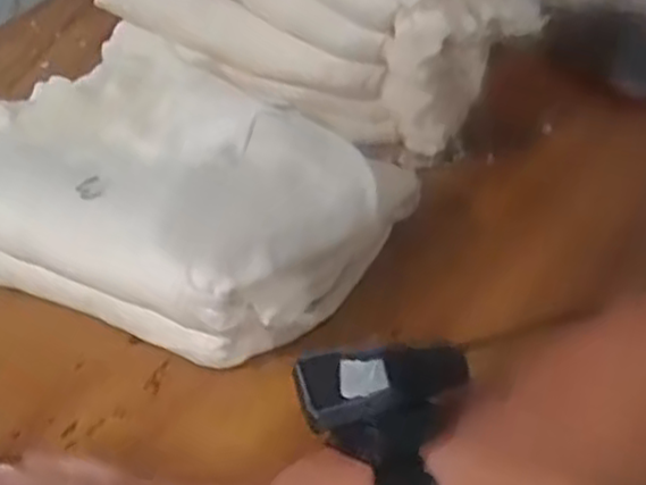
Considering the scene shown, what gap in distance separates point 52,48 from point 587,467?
645 mm

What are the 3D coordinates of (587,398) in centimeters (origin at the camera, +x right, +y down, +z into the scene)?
(10.8, 6.4, 33.0)

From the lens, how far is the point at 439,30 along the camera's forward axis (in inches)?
20.55

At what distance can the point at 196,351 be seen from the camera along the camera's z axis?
0.471 m

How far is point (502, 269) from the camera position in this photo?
1.996 ft

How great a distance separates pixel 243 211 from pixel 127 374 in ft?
0.399

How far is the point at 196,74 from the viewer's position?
582 millimetres

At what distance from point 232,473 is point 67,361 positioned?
12.5cm

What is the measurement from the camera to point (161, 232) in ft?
1.472

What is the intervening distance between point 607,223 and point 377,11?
0.773ft

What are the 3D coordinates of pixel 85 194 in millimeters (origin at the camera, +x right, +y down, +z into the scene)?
(-139, -28, 479)

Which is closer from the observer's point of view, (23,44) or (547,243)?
(547,243)

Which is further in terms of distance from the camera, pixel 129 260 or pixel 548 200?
pixel 548 200

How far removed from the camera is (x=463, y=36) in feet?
1.751

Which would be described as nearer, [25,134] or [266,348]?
[266,348]

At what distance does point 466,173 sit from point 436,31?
11.1 cm

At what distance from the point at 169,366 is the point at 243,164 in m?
0.133

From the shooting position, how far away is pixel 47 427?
0.466m

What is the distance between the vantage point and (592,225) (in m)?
0.602

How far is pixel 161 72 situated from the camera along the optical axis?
59.2cm

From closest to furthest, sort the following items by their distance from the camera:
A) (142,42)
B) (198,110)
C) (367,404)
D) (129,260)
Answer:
(367,404) → (129,260) → (198,110) → (142,42)

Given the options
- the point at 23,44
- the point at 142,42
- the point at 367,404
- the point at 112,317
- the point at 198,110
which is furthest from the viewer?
the point at 23,44

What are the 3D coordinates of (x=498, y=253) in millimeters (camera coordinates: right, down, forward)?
(132, 8, 603)
